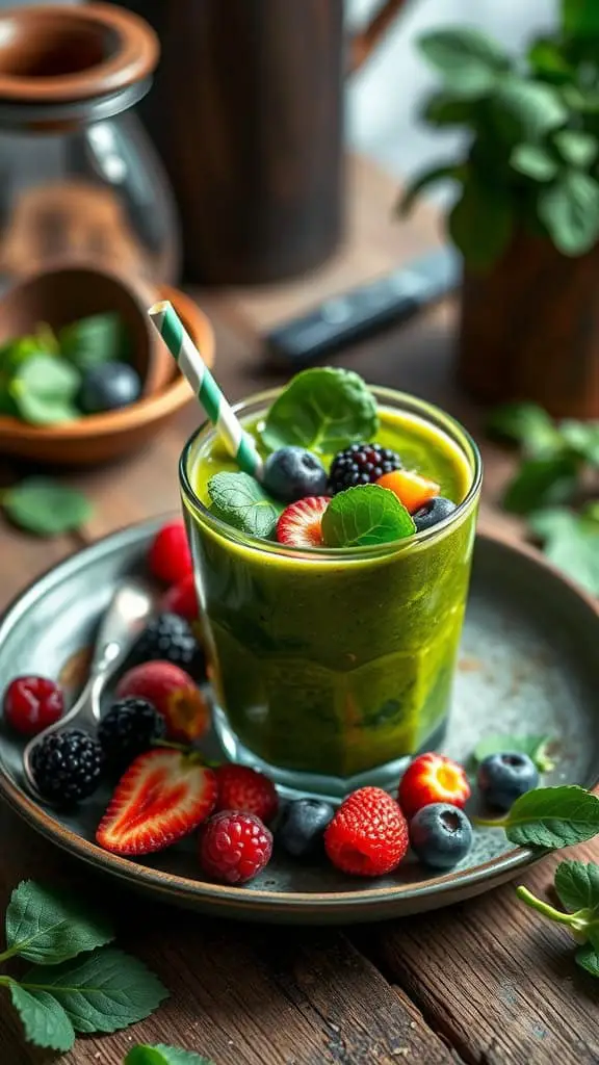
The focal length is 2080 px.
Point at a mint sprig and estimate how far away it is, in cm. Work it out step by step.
Location: (322, 412)
Endpoints: (263, 426), (375, 400)
Size in the image = sqrt((375 - 263)**2 + (426 - 400)**2) = 115 px
Actual size ~ 3.2 cm
Depth = focal length * actual size / size in the image = 2080 * 3.2 / 115 = 57.9 cm
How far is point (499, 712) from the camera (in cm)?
61.4
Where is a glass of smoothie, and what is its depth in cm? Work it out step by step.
Location: (337, 611)
Endpoints: (298, 789), (382, 390)
Size in the image = sqrt((382 - 298)**2 + (789 - 390)**2) = 408 px
Actual size ~ 11.1 cm
Depth = focal length * actual size / size in the image = 2080 * 11.1 / 408 = 56.6 cm
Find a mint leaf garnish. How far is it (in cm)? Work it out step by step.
Location: (99, 989)
Endpoints: (19, 981), (166, 995)
Size in the image = sqrt((166 - 19)**2 + (995 - 981)**2) = 148 px
Actual size ~ 3.8 cm
Depth = focal length * actual size / size in the image = 2080 * 3.8 / 148 = 53.4 cm
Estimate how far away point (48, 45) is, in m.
0.752
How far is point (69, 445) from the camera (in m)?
0.715
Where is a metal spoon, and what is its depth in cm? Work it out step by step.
Location: (101, 665)
Endpoints: (31, 790), (144, 586)
Size in the image = sqrt((144 - 31)**2 + (790 - 586)**2) = 233 px
Actual size ~ 7.1 cm
Depth = focal length * actual size / size in the image = 2080 * 7.1 / 233 = 63.4 cm
